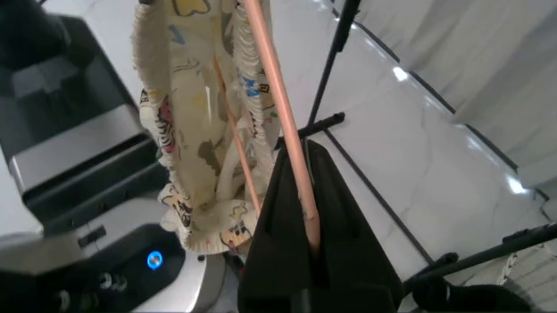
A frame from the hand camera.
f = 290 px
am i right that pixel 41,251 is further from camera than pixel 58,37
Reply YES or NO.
NO
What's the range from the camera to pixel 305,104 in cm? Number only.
140.1
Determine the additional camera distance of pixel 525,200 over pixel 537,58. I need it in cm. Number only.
17.0
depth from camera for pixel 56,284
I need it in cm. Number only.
25.7
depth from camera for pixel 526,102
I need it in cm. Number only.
120.8
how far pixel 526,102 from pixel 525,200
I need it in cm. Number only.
43.5
